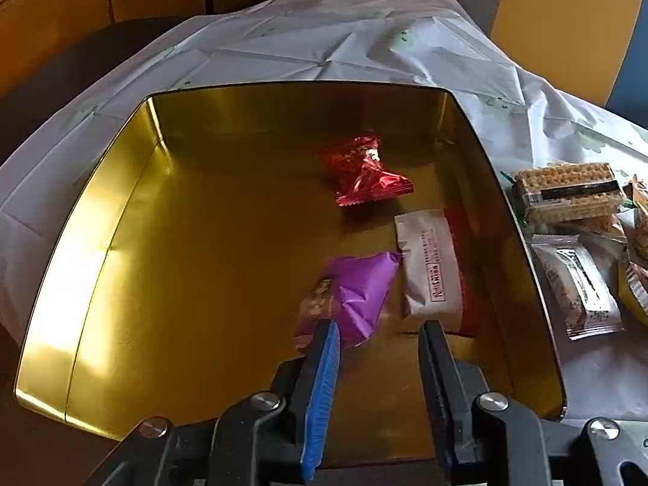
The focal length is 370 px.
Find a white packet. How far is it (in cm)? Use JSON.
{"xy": [427, 271], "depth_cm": 21.5}
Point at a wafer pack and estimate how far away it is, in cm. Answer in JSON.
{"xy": [565, 185], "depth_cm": 27.0}
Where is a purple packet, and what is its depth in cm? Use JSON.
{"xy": [360, 292], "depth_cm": 17.8}
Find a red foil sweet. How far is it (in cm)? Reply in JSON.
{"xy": [364, 170], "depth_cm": 24.9}
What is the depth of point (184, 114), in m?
0.291
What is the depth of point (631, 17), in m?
0.696
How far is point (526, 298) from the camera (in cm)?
18.5
